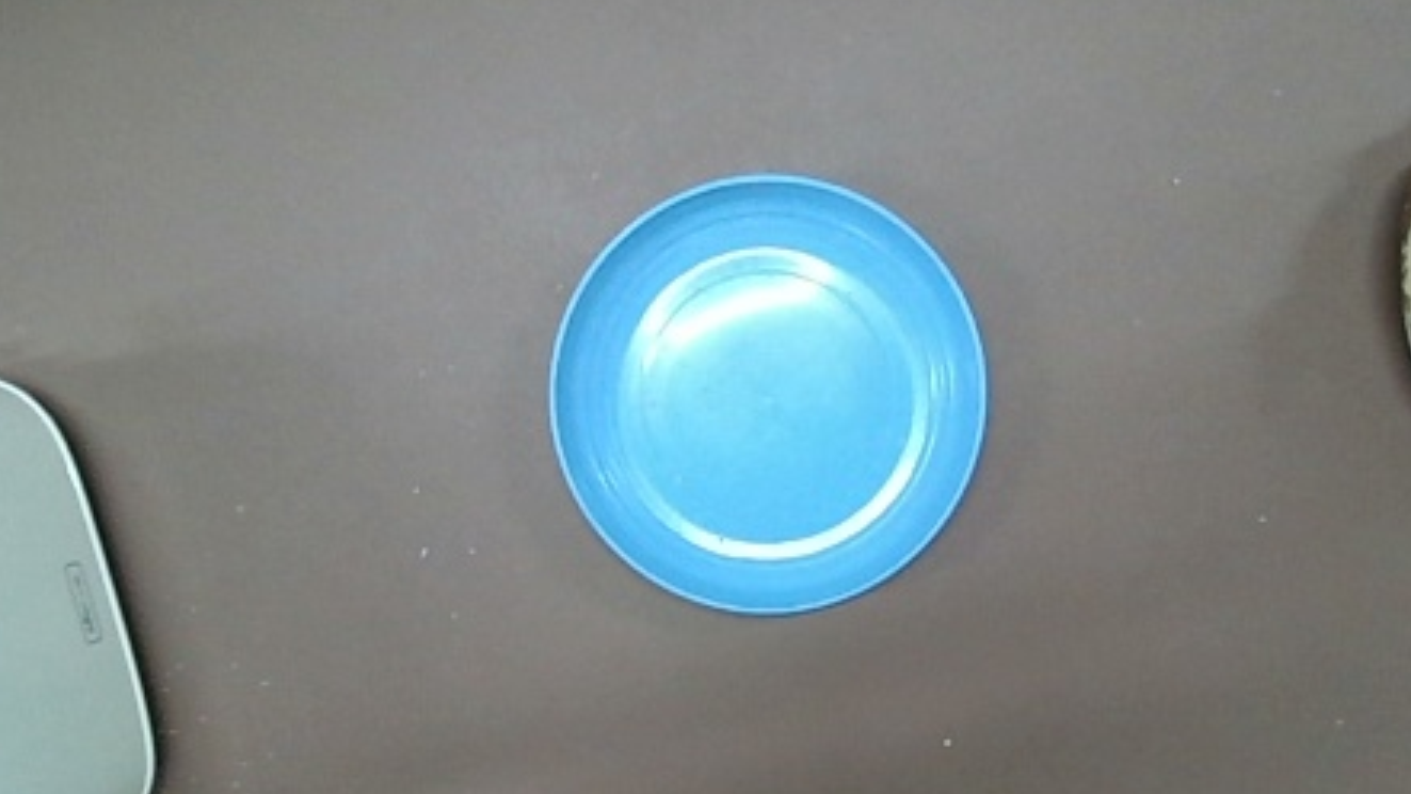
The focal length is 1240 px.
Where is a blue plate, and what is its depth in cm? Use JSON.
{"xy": [766, 372], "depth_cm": 58.0}
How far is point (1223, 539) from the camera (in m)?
0.596
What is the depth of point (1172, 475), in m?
0.593
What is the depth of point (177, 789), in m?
0.614
